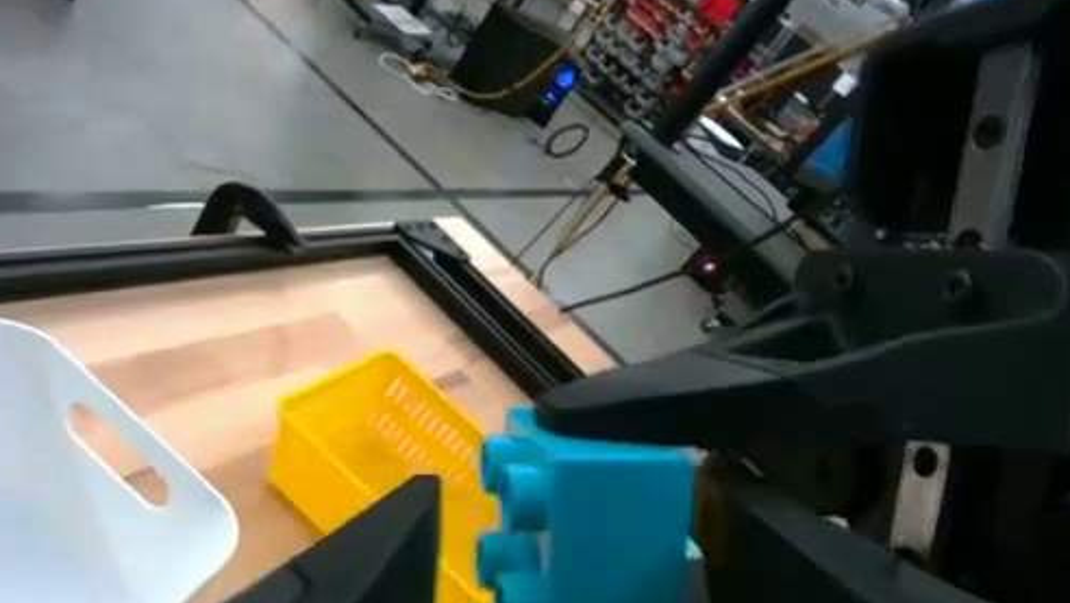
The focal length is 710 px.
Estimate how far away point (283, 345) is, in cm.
49.5
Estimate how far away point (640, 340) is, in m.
3.291
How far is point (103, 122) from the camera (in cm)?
228.1
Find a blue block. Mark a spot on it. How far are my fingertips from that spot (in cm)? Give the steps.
Where the fingertips would meet: at (573, 501), depth ≈ 11.0 cm
Blue block: at (594, 549), depth ≈ 9.1 cm
Ahead = object depth − fingertip depth = 9.1 − 11.0 = -1.9 cm
Right of the fingertips ≈ 0.1 cm
Down from the fingertips ≈ 0.3 cm
Straight-line distance = √(ahead² + right² + down²) = √((-1.9)² + 0.1² + 0.3²) = 1.9 cm
